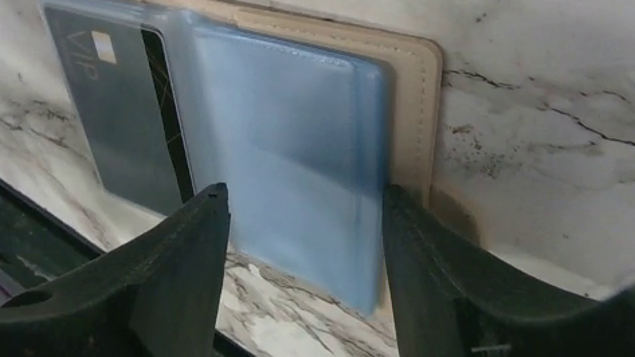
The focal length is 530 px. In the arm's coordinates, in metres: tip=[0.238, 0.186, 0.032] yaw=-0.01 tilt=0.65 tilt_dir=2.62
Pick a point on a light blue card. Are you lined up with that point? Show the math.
Light blue card: at (286, 112)
Where the gripper would land, going straight down: (325, 178)
Gap right in the image ≈ -0.012 m
Gap up in the image ≈ 0.019 m
Image right, in the arm's axes = (cos(yaw), sin(yaw)) = (cos(-0.01), sin(-0.01)) = (1.000, -0.010)
Image up, in the arm's axes = (-sin(yaw), cos(yaw)) = (0.010, 1.000)
Move = gap right * image right + gap up * image up = -0.012 * (1.000, -0.010) + 0.019 * (0.010, 1.000) = (-0.012, 0.019) m
Target = tip + move = (0.238, 0.186) + (-0.012, 0.019) = (0.226, 0.205) m
Length of the move = sqrt((-0.012)^2 + 0.019^2) = 0.022 m
Lined up (within 0.02 m)? 0.022 >= 0.02, so no
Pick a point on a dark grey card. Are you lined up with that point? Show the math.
Dark grey card: at (128, 120)
Where the gripper would land, going straight down: (325, 178)
Gap right in the image ≈ -0.082 m
Gap up in the image ≈ -0.003 m
Image right, in the arm's axes = (cos(yaw), sin(yaw)) = (cos(-0.01), sin(-0.01)) = (1.000, -0.010)
Image up, in the arm's axes = (-sin(yaw), cos(yaw)) = (0.010, 1.000)
Move = gap right * image right + gap up * image up = -0.082 * (1.000, -0.010) + (-0.003) * (0.010, 1.000) = (-0.082, -0.002) m
Target = tip + move = (0.238, 0.186) + (-0.082, -0.002) = (0.156, 0.184) m
Length of the move = sqrt((-0.082)^2 + (-0.002)^2) = 0.082 m
Lined up (within 0.02 m)? 0.082 >= 0.02, so no
